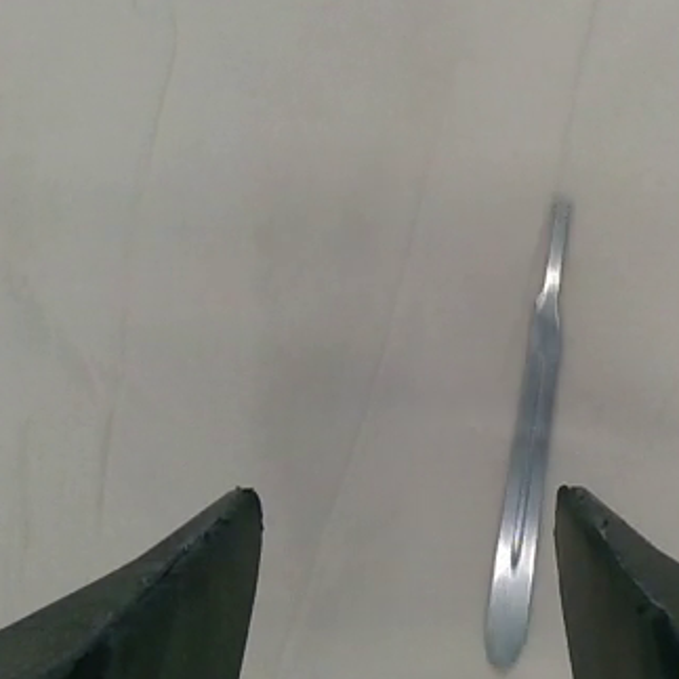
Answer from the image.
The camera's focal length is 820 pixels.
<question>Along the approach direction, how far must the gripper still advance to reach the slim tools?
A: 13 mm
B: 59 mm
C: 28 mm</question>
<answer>B</answer>
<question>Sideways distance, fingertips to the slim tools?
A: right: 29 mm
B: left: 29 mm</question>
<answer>A</answer>
